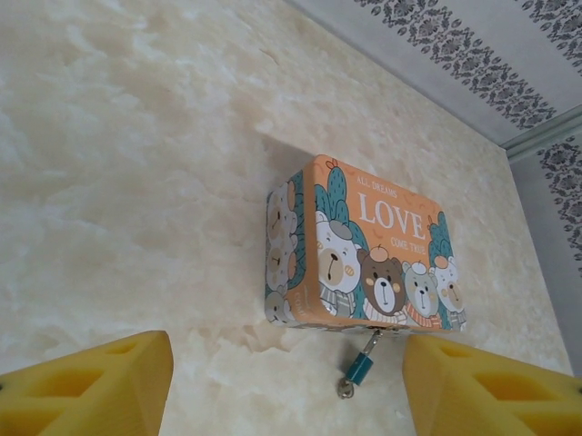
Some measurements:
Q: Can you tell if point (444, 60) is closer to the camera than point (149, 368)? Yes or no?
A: No.
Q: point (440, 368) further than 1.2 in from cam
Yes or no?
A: Yes.
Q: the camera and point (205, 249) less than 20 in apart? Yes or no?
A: Yes.
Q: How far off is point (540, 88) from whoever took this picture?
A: I'd estimate 26 in.
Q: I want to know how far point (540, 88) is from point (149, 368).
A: I'd say 33 in.
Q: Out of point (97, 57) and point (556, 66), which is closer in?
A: Point (97, 57).
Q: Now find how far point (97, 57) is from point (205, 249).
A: It's about 7 in.
